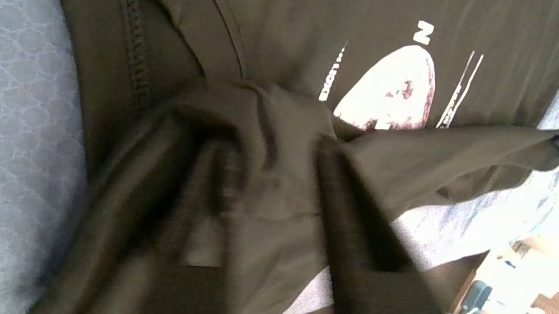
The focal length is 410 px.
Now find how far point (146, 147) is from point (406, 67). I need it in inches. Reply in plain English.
The direct distance between point (406, 67) and point (146, 147) works out to 7.4 inches.
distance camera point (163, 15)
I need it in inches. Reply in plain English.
Point (163, 15) sits 5.3 inches from the camera.
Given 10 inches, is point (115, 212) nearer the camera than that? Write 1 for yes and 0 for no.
1
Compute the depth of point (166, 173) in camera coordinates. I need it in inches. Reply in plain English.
The photo places point (166, 173) at a depth of 5.4 inches.
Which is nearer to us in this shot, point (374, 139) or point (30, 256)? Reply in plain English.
Between point (374, 139) and point (30, 256), the one that comes first in depth is point (30, 256).
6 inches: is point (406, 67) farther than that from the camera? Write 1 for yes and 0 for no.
1
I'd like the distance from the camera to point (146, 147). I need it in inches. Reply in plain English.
The camera is separated from point (146, 147) by 5.2 inches.
